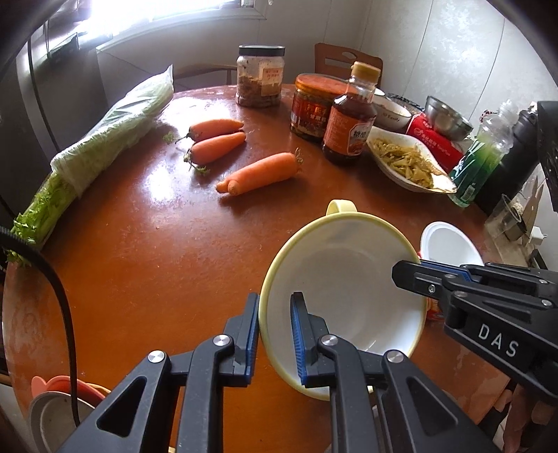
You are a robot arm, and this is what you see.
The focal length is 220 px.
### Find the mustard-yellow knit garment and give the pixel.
Can't see any mustard-yellow knit garment

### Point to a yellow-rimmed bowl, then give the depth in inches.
[344, 296], 6 inches

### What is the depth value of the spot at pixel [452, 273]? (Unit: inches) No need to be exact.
4 inches

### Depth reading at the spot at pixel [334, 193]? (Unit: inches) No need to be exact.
10 inches

